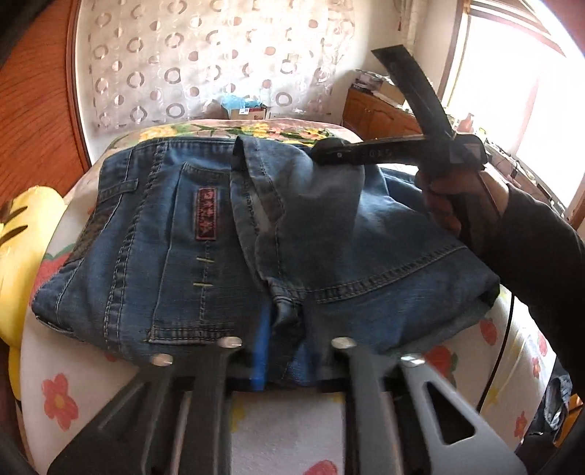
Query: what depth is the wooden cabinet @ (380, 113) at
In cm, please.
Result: 145.2 centimetres
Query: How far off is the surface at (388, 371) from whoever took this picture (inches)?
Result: 2.5 inches
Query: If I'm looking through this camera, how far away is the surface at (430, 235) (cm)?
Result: 14.7 centimetres
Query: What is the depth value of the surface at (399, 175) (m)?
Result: 0.278 metres
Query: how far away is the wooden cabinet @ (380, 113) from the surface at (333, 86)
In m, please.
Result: 0.524 metres
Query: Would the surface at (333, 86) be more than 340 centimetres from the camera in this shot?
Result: no
